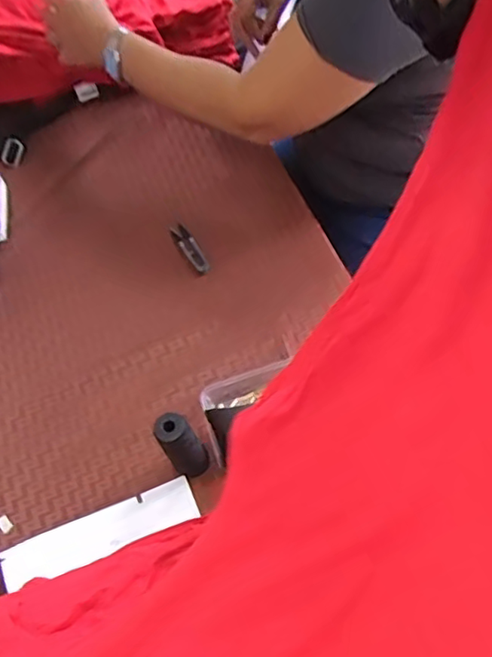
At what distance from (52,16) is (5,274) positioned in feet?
1.16

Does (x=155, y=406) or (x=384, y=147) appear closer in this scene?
(x=155, y=406)

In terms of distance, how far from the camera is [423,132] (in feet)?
2.69

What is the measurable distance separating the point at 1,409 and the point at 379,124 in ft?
2.11

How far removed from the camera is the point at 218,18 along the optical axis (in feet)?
3.39

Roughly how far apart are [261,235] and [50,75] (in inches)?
15.87

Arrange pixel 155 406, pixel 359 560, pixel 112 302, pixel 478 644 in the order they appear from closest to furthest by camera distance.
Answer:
pixel 478 644 → pixel 359 560 → pixel 155 406 → pixel 112 302

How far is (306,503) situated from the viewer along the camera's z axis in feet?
1.25

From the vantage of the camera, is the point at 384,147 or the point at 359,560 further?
the point at 384,147

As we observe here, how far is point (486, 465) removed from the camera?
1.101ft

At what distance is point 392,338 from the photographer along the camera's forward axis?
360 mm

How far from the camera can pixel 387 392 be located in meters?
0.37

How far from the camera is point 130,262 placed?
34.27 inches

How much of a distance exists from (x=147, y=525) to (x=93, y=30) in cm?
70.6

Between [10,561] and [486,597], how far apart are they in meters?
0.55

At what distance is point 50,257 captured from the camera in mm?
888

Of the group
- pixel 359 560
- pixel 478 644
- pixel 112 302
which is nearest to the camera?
pixel 478 644

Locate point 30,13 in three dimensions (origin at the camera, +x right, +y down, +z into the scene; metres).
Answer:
(-0.297, -0.430, 0.951)

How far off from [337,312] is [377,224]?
1.922ft

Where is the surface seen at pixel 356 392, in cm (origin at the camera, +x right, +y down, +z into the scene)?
(7.4, 4.4, 37.5)

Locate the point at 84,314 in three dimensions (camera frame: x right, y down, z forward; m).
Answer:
(-0.221, -0.012, 0.838)

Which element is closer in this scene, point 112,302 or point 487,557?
point 487,557

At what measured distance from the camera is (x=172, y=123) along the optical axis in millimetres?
988
